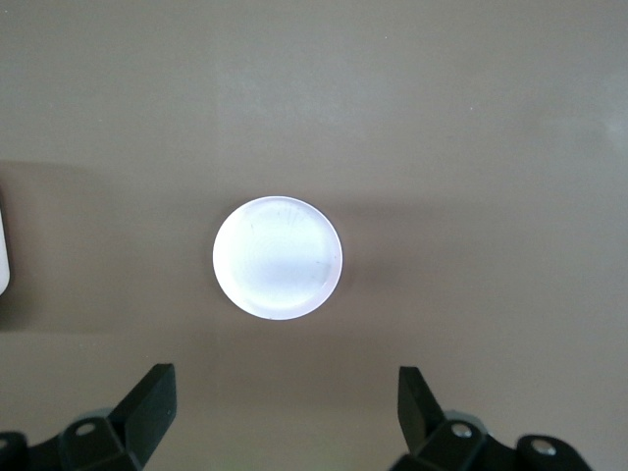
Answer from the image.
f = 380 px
Q: lateral offset of the white plate at (278, 250) from the end effector's fingertips. Answer: left by 41 millimeters
Forward gap along the gripper's axis between gripper tips and the white plate at (278, 250)? Answer: 396 millimeters
